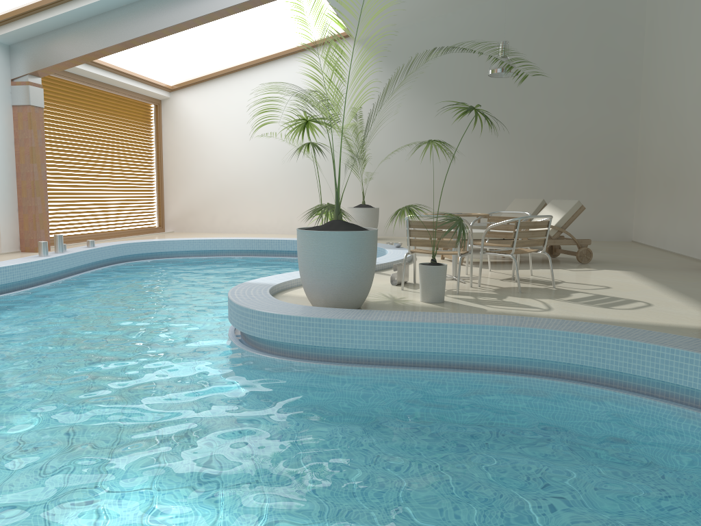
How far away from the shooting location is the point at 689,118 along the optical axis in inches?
367

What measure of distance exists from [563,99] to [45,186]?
968 centimetres

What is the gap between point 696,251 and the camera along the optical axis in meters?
8.85

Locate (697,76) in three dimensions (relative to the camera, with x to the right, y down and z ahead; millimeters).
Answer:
(5151, -2771, 9019)

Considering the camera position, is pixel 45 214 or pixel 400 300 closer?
pixel 400 300

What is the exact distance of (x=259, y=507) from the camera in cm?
231

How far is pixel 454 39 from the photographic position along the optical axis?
12492 millimetres

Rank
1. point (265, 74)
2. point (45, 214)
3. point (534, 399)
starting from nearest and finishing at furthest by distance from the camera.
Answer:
point (534, 399) → point (45, 214) → point (265, 74)

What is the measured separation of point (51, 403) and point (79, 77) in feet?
30.0

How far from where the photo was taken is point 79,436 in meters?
2.96

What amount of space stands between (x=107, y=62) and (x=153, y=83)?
5.01 ft

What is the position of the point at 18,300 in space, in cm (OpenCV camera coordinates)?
(-364, 41, 664)

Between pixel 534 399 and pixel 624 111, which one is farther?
pixel 624 111

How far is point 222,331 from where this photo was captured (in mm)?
5211

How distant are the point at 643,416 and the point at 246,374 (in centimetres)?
238

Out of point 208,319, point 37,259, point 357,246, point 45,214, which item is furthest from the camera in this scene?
point 45,214

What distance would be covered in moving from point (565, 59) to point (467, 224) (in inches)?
315

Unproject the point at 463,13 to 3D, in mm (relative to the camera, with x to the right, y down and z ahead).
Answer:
(2315, -5098, 12404)

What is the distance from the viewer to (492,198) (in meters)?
12.7

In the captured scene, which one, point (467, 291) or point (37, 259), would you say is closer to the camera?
point (467, 291)

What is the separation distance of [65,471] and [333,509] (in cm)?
119

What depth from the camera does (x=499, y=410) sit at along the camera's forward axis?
3.36 meters

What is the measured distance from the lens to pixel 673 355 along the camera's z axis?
3431 mm
